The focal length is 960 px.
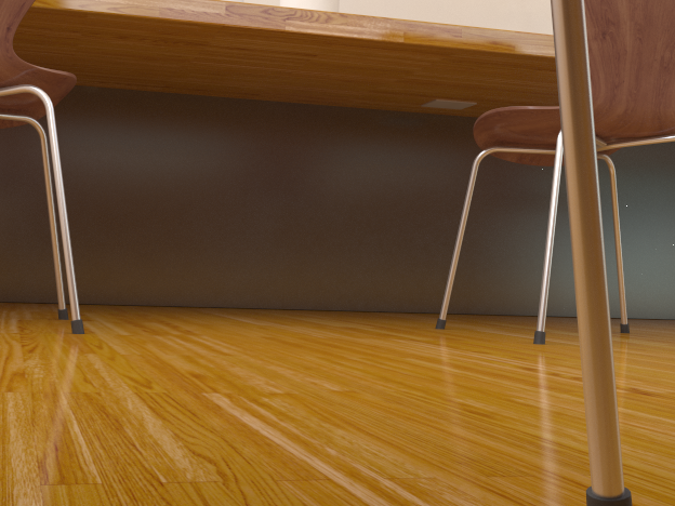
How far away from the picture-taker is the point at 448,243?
2.72m

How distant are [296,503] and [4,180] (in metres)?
2.11

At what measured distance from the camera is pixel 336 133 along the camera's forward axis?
8.59ft

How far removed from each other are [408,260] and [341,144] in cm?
37

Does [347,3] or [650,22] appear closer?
[650,22]

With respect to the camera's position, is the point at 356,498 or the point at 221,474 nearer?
the point at 356,498

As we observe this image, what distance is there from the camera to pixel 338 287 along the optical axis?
8.57 ft

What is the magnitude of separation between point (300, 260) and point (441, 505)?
2168 mm

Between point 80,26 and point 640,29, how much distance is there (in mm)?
1015

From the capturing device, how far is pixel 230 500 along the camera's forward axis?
1.33 feet

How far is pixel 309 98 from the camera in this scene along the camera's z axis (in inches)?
99.2

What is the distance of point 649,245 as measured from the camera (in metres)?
2.94

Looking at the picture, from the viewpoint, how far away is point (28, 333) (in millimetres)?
1312

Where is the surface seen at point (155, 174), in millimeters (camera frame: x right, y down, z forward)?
(-472, -203, 2453)

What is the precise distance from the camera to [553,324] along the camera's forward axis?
2283 mm

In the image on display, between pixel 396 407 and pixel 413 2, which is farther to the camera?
pixel 413 2

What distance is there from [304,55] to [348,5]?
680cm

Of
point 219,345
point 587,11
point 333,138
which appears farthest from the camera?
point 333,138

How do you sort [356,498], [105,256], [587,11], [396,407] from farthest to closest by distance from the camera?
[105,256]
[587,11]
[396,407]
[356,498]

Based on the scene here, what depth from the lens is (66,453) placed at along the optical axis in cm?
49

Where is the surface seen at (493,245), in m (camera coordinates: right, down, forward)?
(0.44, -0.02, 2.77)

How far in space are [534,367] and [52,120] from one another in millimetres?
754

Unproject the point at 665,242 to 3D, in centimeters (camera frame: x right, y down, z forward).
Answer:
(97, -3, 295)
